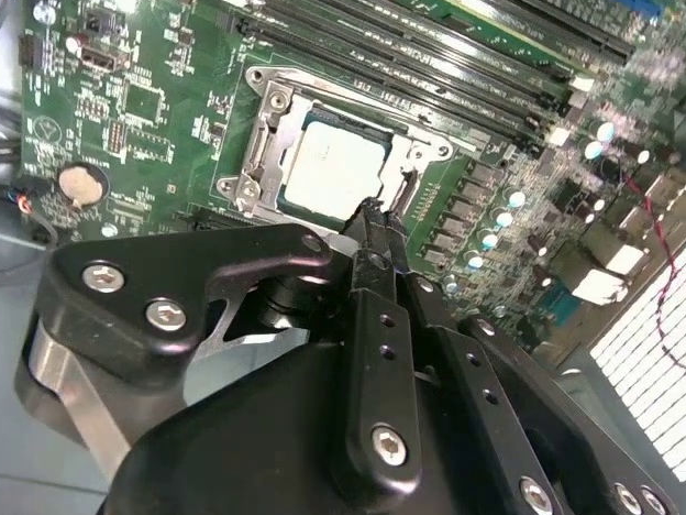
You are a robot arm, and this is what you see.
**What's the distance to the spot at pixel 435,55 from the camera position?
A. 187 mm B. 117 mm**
A

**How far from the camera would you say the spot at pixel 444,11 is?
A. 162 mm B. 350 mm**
A

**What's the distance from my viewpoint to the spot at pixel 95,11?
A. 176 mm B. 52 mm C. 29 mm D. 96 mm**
A

